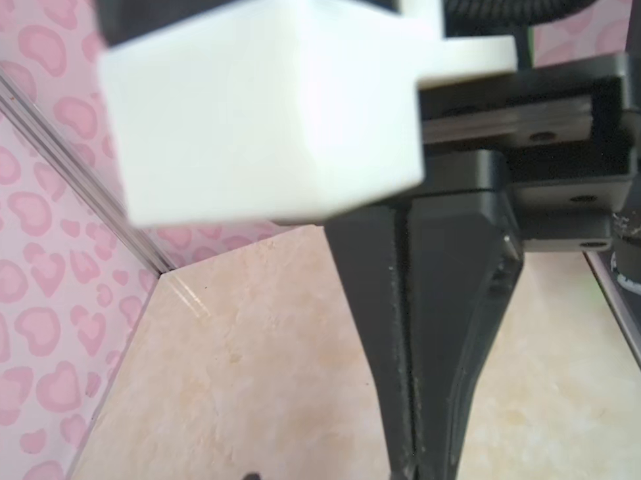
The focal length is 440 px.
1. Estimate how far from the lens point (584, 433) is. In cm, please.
38
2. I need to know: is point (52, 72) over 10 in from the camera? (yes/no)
Yes.
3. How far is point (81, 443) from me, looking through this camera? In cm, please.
67
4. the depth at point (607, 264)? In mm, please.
468
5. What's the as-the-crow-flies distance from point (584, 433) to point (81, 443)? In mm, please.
677
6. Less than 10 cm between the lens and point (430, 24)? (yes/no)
Yes.
